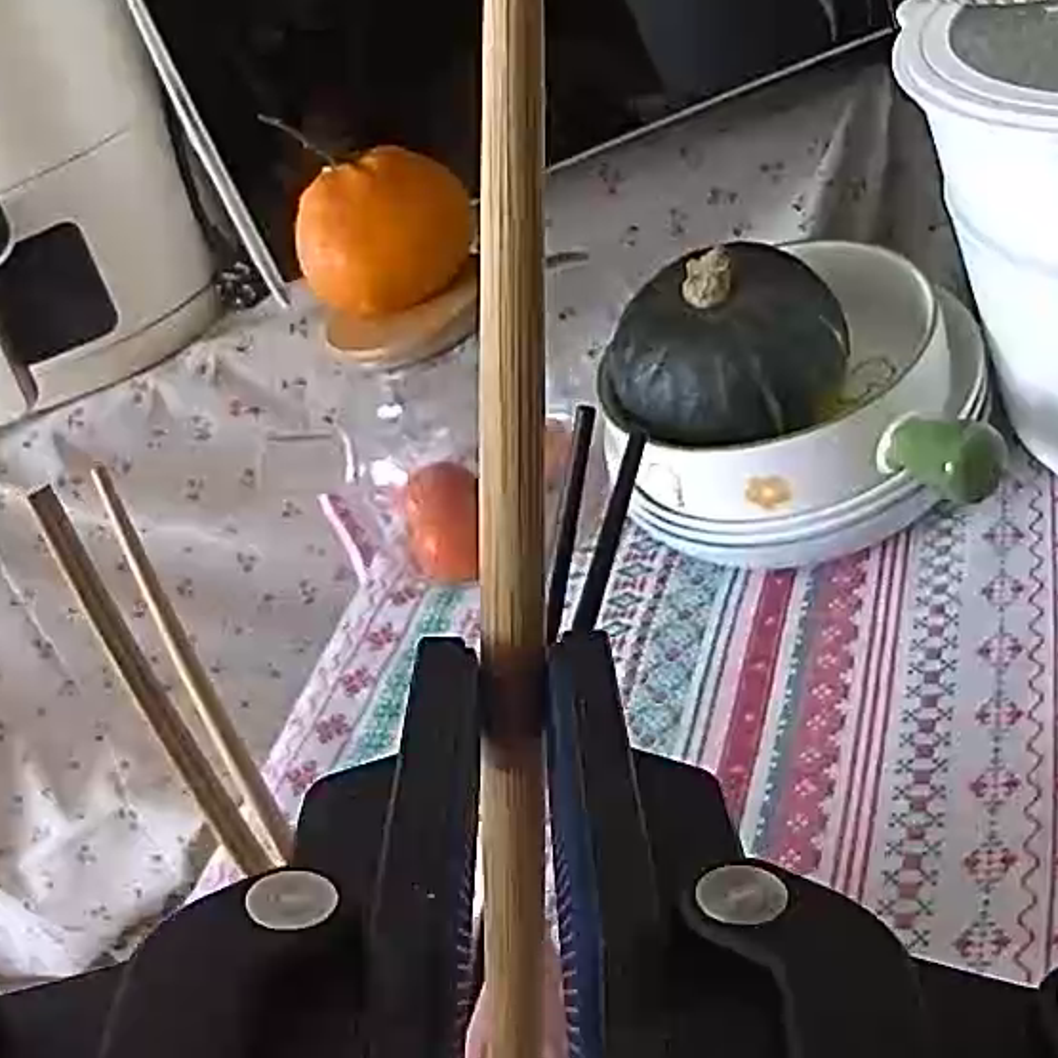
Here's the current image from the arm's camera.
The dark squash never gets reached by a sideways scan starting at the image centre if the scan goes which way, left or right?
Left
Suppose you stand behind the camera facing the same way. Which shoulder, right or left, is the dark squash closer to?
Right
